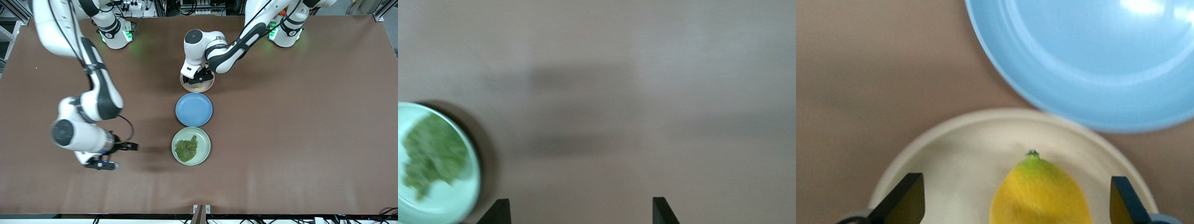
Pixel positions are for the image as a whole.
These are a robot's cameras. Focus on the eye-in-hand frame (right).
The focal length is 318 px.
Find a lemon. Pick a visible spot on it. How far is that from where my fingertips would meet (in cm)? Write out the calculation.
Where the fingertips would meet: pixel (1018, 191), depth ≈ 16.4 cm
Lemon: pixel (1042, 210), depth ≈ 17.7 cm
Forward = object depth − fingertip depth = 17.7 − 16.4 = 1.3 cm
Right of the fingertips ≈ 1.3 cm
Down from the fingertips ≈ 1.6 cm
Straight-line distance = √(forward² + right² + down²) = √(1.3² + 1.3² + 1.6²) = 2.4 cm
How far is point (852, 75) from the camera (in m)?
0.223
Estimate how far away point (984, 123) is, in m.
0.206
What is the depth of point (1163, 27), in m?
0.206
